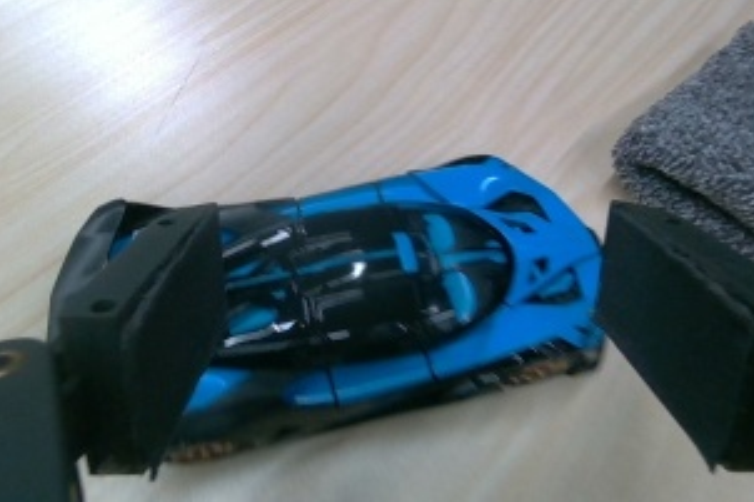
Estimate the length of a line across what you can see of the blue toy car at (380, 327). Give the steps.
True size ≈ 6.2 cm
Edges: (353, 187), (397, 410)
Apparent size = √((397 − 353)² + (410 − 187)²) = 227 px
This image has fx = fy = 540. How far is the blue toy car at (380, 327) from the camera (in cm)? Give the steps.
Distance = focal length × true size / apparent size = 540 × 6.2 / 227 = 14.7 cm
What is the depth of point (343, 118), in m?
0.21
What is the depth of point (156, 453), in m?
0.07
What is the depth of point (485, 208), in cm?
15.9
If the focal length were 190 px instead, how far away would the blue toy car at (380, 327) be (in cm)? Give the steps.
Distance = focal length × true size / apparent size = 190 × 6.2 / 227 = 5.2 cm
